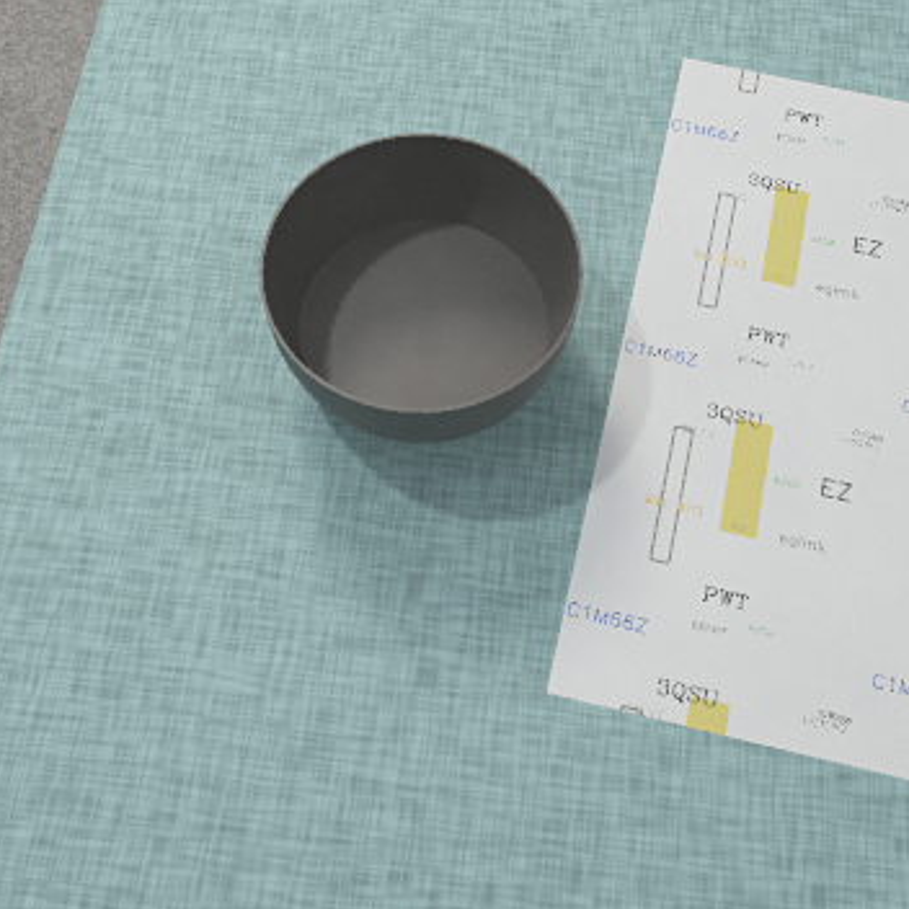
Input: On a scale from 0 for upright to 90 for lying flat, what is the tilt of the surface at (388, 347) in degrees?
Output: 90
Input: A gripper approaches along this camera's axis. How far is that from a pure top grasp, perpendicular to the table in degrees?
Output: 23
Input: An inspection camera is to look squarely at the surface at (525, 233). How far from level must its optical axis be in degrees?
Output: 16
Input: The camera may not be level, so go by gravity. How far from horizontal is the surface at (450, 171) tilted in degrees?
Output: 83
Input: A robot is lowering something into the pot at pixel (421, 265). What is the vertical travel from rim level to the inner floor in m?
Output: 0.046
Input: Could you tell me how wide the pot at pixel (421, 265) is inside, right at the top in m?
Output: 0.116
